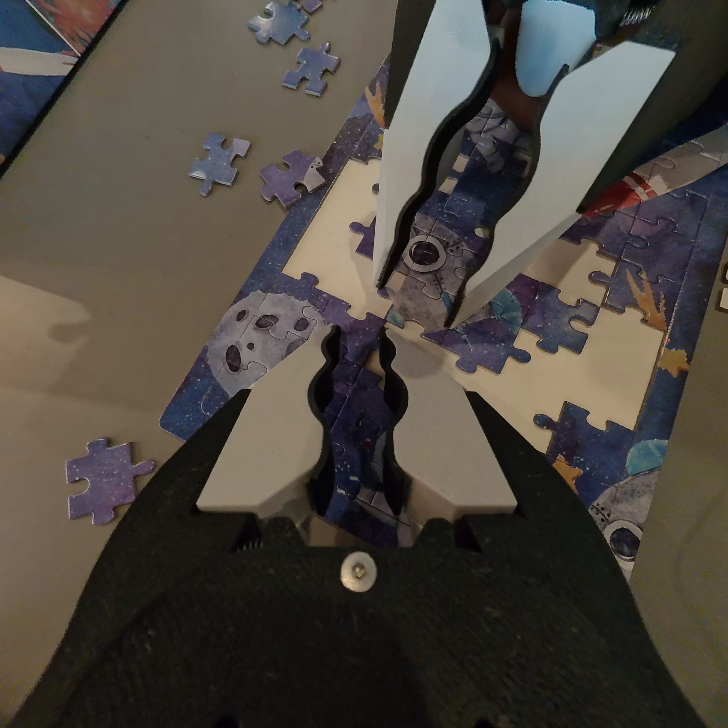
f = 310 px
- Distance from the grey moon at (268, 331) to the space jigsaw at (252, 299)?
- 2.0 centimetres
- Estimate, in the real 3D scene, the distance from pixel (211, 15) to the picture board at (23, 59).
- 11.5 centimetres
- Which one is closer to the lens, pixel (379, 263) or pixel (211, 15), in this image?
- pixel (379, 263)
